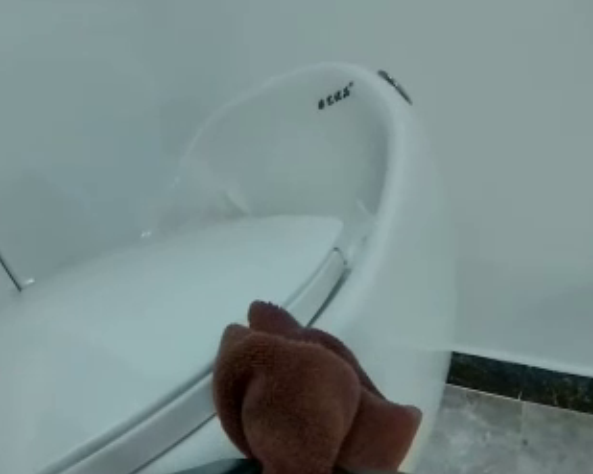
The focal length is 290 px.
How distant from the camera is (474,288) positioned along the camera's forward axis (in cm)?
51.6

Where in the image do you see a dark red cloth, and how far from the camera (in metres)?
[294, 403], 0.079 metres

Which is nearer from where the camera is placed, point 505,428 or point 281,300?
point 281,300

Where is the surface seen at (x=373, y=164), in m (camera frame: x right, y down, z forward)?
(0.063, -0.062, 0.243)

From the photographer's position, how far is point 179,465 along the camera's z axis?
0.083m

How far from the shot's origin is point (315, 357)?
8.8 centimetres

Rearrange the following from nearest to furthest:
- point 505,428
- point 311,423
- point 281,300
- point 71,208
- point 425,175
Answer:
1. point 311,423
2. point 281,300
3. point 425,175
4. point 505,428
5. point 71,208

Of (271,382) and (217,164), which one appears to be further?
(217,164)

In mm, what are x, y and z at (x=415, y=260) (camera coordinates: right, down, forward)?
(79, 13, 185)

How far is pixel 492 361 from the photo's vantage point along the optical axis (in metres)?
0.507

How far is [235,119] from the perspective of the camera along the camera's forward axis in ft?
1.328

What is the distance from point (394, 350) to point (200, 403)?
11.7 cm

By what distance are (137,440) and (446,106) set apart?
1.997 feet

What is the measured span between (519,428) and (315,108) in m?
0.654

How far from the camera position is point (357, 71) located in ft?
0.934

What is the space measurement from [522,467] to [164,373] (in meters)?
0.601

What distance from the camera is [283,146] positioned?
1.134 ft

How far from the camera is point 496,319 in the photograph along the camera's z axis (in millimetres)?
496
